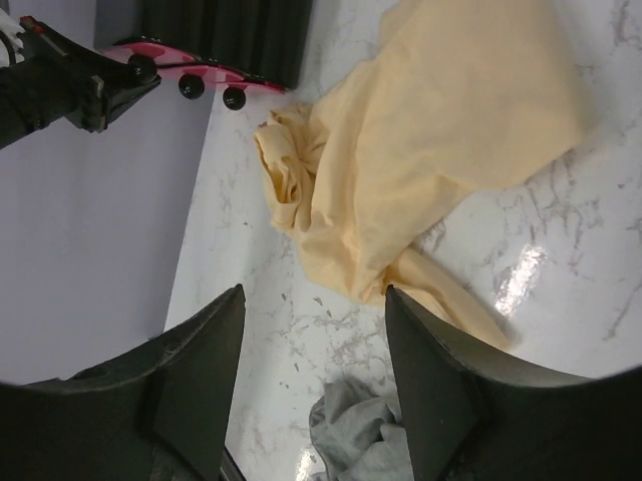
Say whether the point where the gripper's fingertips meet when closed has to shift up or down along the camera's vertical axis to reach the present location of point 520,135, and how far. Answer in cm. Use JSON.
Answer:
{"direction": "up", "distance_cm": 8.8}

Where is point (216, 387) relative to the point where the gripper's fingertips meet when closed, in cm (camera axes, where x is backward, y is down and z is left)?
(4.1, 1.9, 2.6)

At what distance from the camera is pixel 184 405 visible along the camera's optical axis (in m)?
0.083

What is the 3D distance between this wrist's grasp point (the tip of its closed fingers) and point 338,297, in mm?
277

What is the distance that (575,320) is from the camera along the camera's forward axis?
10.36 inches

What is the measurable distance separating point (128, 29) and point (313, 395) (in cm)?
41.9

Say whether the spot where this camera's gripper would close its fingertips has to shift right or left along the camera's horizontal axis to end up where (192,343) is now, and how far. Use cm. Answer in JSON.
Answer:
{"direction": "left", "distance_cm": 2.8}

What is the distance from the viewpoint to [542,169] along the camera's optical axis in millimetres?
278

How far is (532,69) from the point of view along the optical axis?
243 mm

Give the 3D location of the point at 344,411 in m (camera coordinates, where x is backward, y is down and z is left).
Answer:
(-0.376, 0.163, -0.024)

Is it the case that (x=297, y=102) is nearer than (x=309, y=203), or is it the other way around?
(x=309, y=203)

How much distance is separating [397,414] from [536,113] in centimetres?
24.6

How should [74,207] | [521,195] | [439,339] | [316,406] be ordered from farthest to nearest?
[74,207], [316,406], [521,195], [439,339]

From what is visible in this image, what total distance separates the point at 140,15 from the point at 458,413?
403 millimetres

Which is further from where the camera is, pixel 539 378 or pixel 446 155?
pixel 446 155

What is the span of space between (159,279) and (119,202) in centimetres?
18.0

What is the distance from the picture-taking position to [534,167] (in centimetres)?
24.7

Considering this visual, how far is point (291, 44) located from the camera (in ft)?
1.432

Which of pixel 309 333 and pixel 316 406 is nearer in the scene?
pixel 316 406

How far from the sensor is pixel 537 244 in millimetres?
280

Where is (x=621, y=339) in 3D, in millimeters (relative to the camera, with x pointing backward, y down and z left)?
(-245, 62, -190)

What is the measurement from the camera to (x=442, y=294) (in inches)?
12.24

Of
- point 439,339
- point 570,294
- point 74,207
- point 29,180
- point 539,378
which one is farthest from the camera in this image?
point 74,207

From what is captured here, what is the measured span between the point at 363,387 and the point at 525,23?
1.096 feet

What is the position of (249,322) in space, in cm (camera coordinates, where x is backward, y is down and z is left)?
(-54.3, 11.2, 9.7)

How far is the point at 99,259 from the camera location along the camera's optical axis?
26.49 inches

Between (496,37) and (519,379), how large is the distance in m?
0.265
